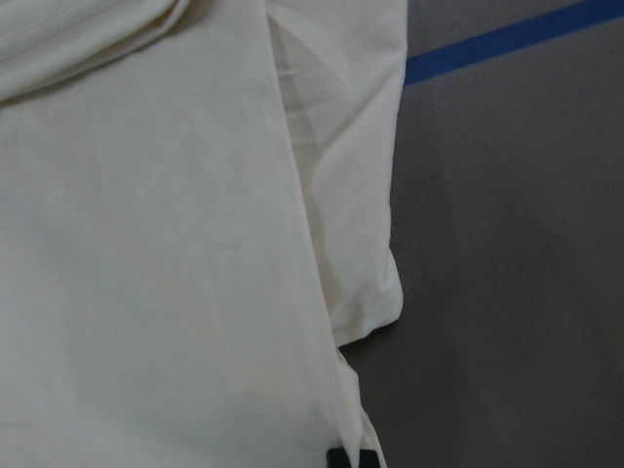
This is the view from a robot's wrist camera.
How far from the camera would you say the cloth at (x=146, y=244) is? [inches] 7.1 inches
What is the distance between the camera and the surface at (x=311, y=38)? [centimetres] 17.1 centimetres
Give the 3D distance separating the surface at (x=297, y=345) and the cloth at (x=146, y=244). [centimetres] 7.2 centimetres
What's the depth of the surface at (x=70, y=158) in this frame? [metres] 0.178 metres
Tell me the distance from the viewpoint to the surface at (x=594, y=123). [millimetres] 170 millimetres
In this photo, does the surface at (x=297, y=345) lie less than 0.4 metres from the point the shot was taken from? Yes
